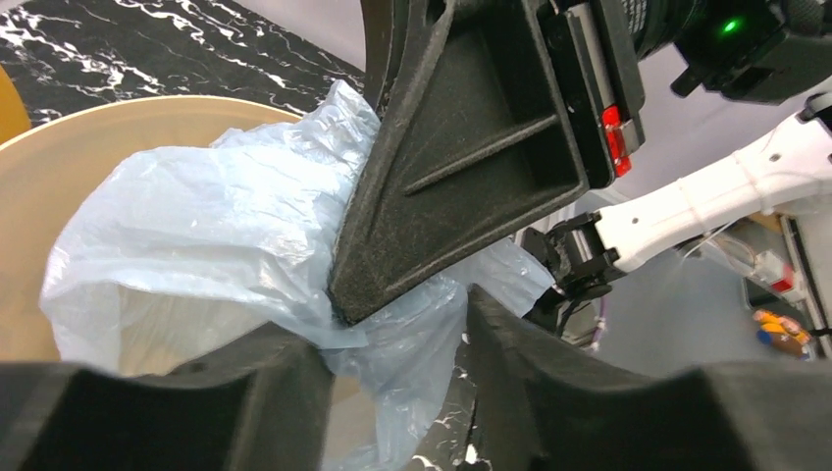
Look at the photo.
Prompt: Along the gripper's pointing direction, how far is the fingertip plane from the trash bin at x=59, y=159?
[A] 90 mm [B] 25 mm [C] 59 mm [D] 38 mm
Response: A

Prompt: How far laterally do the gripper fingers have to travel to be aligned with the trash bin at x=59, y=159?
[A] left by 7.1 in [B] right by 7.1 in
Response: A

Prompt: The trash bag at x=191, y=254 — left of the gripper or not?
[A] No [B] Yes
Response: B

